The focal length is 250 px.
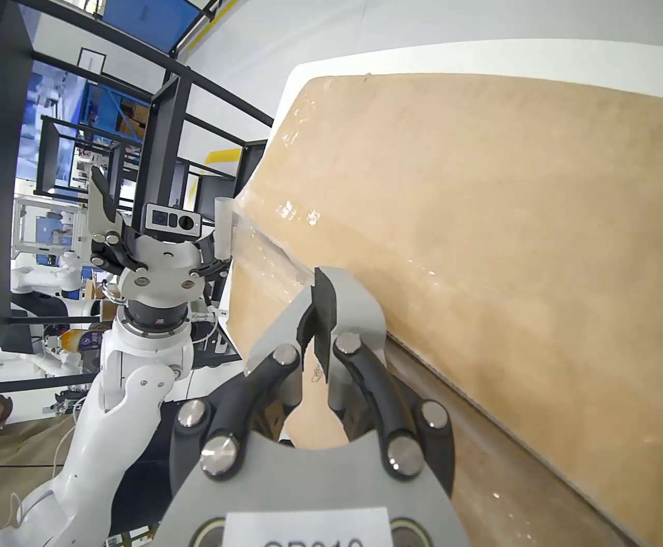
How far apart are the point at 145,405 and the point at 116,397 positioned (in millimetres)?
32

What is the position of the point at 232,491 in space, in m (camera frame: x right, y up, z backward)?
(-0.022, -0.052, -0.058)

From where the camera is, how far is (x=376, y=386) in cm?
6.7

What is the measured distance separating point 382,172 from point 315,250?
0.199 feet

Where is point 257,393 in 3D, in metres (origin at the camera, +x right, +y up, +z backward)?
(-0.018, -0.033, -0.067)

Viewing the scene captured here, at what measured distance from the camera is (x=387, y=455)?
0.198 feet

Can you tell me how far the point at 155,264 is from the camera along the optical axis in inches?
8.29

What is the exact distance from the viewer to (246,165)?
3.060 ft

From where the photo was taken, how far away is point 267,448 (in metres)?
0.062

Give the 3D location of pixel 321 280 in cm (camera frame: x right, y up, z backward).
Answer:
(-0.1, -0.4, -10.2)

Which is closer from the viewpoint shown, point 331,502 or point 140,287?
point 331,502

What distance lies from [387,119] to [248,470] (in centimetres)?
17.2

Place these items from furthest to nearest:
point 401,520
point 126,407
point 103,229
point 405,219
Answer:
1. point 126,407
2. point 103,229
3. point 405,219
4. point 401,520

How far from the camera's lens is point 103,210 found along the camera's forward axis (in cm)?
17.3

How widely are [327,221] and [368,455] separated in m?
0.121

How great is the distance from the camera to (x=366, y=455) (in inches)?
2.43

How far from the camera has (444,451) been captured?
0.062m

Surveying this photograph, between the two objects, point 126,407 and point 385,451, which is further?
point 126,407

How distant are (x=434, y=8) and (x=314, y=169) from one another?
1280mm

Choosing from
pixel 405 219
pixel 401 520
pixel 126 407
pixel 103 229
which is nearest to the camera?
pixel 401 520

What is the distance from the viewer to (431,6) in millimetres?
897

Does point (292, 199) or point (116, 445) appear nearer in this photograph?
point (292, 199)

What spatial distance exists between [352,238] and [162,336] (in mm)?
241
